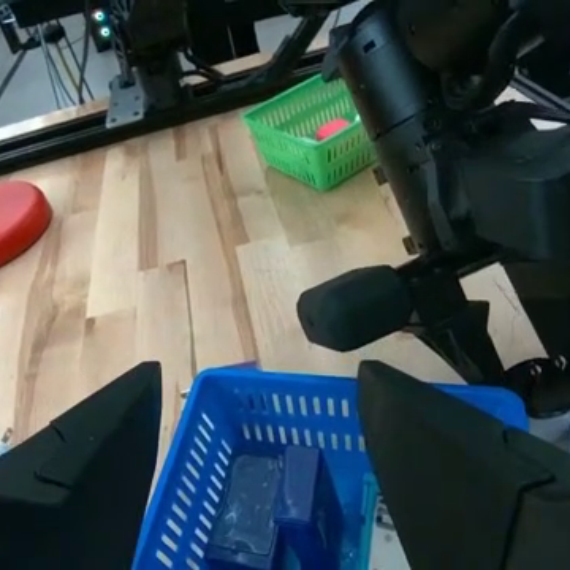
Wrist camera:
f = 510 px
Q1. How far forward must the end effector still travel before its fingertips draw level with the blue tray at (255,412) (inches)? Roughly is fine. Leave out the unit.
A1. 6

